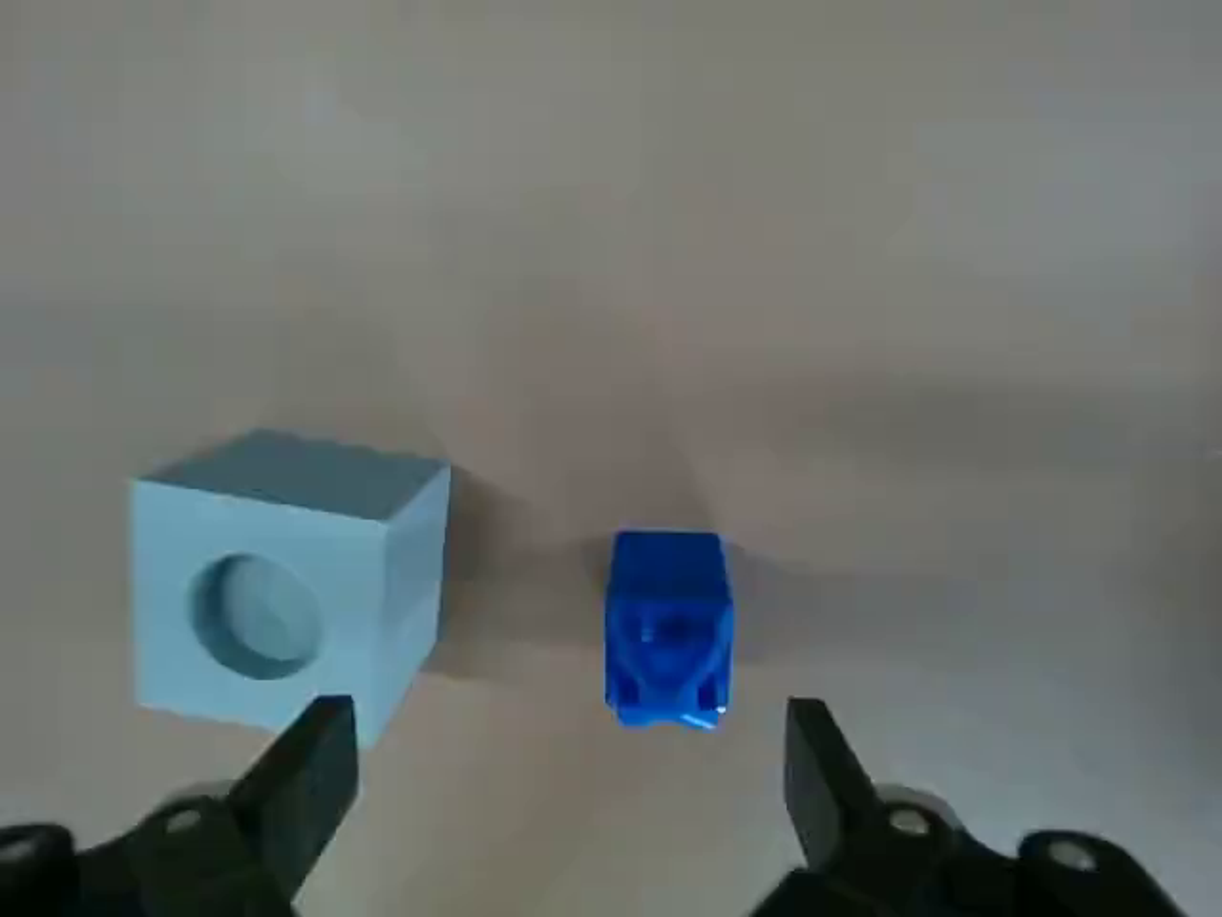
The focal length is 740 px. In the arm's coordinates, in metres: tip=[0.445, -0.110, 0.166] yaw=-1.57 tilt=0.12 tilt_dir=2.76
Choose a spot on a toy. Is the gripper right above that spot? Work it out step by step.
Toy: pixel (669, 627)
Going straight down, the gripper lands at: (618, 495)
Gap right in the image ≈ 0.022 m
Gap up in the image ≈ -0.027 m
Image right, in the arm's axes = (cos(yaw), sin(yaw)) = (cos(-1.57), sin(-1.57)) = (0.001, -1.000)
Image up, in the arm's axes = (-sin(yaw), cos(yaw)) = (1.000, 0.001)
Move = gap right · image right + gap up · image up = 0.022 · (0.001, -1.000) + (-0.027) · (1.000, 0.001) = (-0.027, -0.022) m
New position = tip + move = (0.445, -0.110) + (-0.027, -0.022) = (0.418, -0.132) m
Distance to move = √((-0.027)² + (-0.022)²) = 0.035 m
Lined up (within 0.02 m)? 0.035 ≥ 0.02, so no
